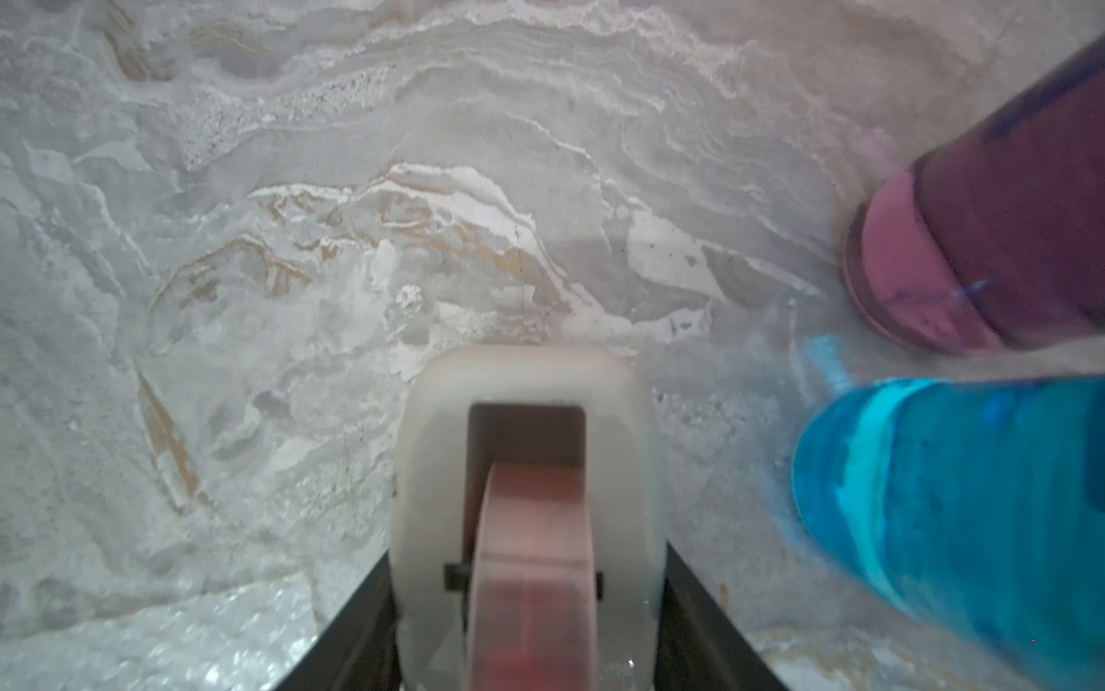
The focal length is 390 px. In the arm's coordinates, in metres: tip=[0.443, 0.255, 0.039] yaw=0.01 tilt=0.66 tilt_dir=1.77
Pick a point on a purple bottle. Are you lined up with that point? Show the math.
Purple bottle: pixel (986, 239)
Spot straight below the gripper: (544, 531)
Gap right in the image: about 0.099 m
Gap up in the image: about 0.068 m
Image right, in the arm's axes = (cos(yaw), sin(yaw)) = (cos(0.01), sin(0.01)) = (1.000, 0.010)
Image up, in the arm's axes = (-sin(yaw), cos(yaw)) = (-0.010, 1.000)
Move = gap right * image right + gap up * image up = 0.099 * (1.000, 0.010) + 0.068 * (-0.010, 1.000) = (0.098, 0.069) m
New position = tip + move = (0.443, 0.255) + (0.098, 0.069) = (0.541, 0.324) m
Distance to move = sqrt(0.098^2 + 0.069^2) = 0.120 m
Lined up (within 0.02 m)? 0.120 >= 0.02, so no
